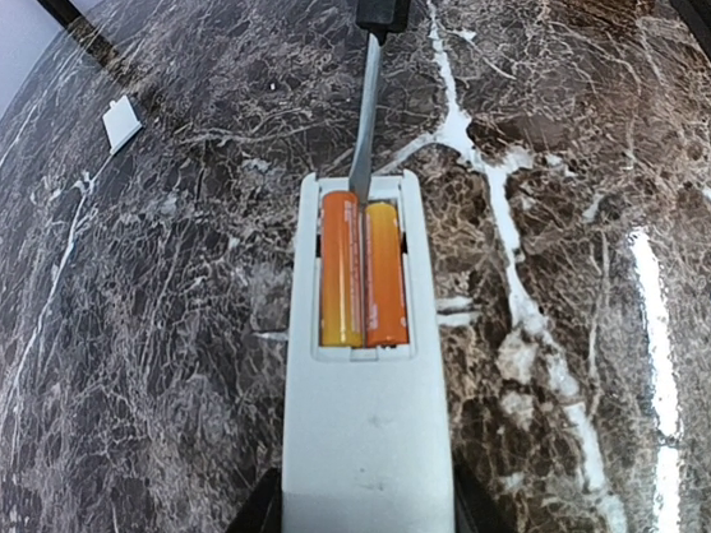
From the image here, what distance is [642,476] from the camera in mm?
86

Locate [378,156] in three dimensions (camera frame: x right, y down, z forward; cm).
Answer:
(0.9, -4.1, 15.9)

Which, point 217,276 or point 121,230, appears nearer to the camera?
point 217,276

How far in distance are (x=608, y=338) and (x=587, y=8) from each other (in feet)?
0.486

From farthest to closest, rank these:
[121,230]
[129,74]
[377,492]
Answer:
[129,74]
[121,230]
[377,492]

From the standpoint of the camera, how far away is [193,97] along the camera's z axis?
0.752 feet

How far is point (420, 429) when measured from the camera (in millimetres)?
86

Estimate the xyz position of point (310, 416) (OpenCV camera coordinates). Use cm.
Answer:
(-0.9, 3.2, 8.9)

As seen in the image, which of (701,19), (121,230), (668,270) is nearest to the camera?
(668,270)

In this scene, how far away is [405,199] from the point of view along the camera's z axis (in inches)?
4.73

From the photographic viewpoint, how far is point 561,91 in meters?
0.141

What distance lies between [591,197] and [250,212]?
0.126 m

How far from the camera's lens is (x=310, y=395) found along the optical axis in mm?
91

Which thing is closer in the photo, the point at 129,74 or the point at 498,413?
the point at 498,413

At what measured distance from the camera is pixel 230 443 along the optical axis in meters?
0.133

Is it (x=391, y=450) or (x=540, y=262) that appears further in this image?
(x=540, y=262)

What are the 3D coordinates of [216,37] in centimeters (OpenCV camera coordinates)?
(-9.3, -15.2, 25.4)

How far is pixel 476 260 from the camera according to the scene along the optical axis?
12.8cm

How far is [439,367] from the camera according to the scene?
0.307 feet

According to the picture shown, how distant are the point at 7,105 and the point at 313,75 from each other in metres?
0.592

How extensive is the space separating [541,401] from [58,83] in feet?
1.708

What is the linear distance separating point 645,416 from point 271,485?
94mm
